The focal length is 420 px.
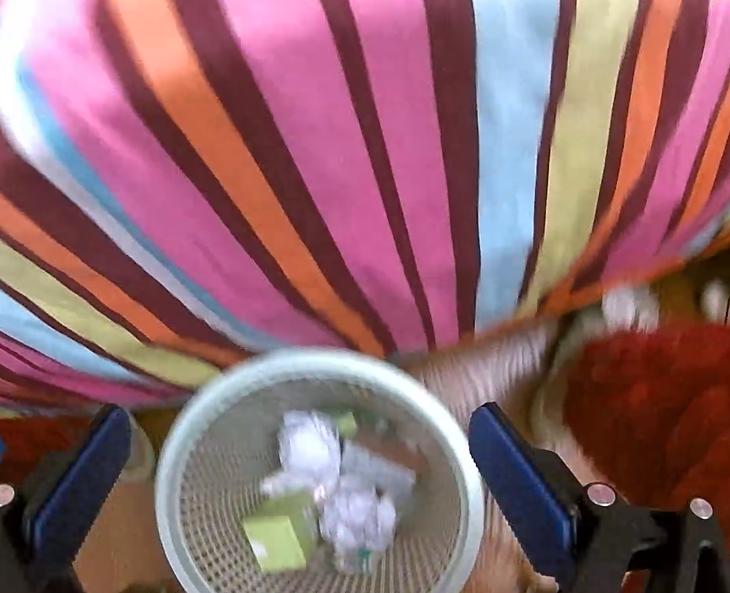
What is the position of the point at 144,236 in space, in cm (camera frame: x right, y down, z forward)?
(-8.6, -2.4, 14.6)

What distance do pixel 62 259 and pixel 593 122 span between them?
23.2 centimetres

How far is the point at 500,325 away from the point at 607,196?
18.0 cm

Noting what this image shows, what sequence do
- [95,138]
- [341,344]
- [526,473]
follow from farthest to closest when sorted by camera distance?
[341,344] → [95,138] → [526,473]

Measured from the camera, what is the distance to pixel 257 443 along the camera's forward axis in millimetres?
406

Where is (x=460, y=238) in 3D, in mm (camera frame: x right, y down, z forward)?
(47, -28, 197)

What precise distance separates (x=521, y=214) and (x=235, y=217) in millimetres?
131

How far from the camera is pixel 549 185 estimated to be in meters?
0.172

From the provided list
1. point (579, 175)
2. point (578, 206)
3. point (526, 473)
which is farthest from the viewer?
point (578, 206)

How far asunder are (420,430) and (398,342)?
3.50 inches

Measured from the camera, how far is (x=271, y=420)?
40.5cm

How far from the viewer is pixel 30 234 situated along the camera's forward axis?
12.7 cm

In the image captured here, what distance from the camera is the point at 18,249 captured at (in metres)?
0.132

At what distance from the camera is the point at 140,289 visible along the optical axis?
0.178 m

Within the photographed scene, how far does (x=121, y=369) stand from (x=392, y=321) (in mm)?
191

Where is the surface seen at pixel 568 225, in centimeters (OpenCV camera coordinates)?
(11.1, -3.7, 20.5)

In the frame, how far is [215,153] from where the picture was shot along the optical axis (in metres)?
0.122

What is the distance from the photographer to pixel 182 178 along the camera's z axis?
127mm

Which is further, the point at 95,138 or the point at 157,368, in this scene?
the point at 157,368

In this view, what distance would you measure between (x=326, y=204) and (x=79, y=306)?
0.142 meters

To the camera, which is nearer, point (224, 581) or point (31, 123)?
point (31, 123)

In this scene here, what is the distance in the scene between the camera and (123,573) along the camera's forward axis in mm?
472
